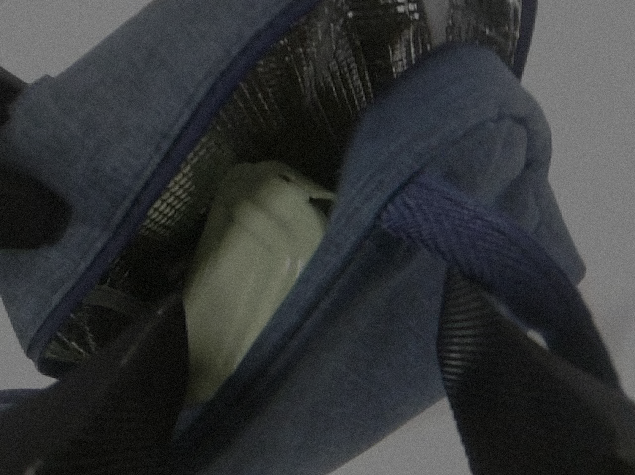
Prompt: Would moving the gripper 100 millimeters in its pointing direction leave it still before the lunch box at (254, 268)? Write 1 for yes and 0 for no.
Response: 0

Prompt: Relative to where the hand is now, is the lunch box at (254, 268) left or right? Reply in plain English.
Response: From the hand's current position, the lunch box at (254, 268) is to the left.

